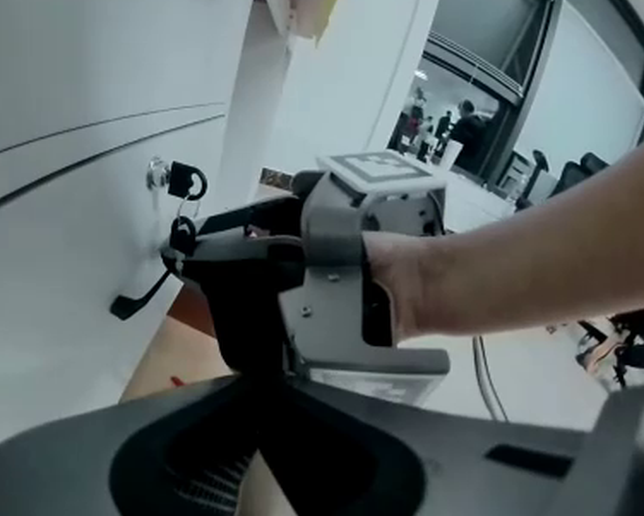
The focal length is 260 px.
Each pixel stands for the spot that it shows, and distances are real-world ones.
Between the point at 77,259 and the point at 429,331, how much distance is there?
0.565 ft

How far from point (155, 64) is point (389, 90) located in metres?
1.371

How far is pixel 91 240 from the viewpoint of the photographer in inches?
3.35

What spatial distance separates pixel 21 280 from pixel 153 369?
332 millimetres

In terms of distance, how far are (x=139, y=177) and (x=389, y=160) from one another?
159 mm

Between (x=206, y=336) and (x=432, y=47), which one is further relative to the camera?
(x=432, y=47)

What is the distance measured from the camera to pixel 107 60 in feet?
0.186

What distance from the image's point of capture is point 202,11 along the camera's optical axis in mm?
107

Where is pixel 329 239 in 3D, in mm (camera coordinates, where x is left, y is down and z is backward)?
(-4, -9, -123)

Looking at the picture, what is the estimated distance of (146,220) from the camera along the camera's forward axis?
0.446ft

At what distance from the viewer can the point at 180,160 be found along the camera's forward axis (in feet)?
0.532

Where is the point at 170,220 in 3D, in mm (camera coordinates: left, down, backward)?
(117, -30, -177)

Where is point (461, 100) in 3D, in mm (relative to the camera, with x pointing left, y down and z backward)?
(-966, -1006, -1536)

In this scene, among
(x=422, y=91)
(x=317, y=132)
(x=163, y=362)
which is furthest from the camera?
(x=422, y=91)

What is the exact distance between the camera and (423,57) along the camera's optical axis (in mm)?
1368

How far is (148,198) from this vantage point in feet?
0.424

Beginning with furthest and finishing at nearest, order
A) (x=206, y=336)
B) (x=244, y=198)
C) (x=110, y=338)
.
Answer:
(x=244, y=198)
(x=206, y=336)
(x=110, y=338)

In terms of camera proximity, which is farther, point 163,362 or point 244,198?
point 244,198

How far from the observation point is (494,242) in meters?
0.124

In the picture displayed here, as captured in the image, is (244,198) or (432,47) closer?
(244,198)

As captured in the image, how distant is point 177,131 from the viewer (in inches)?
5.50

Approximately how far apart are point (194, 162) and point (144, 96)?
0.109m

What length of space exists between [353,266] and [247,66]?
28.80 inches
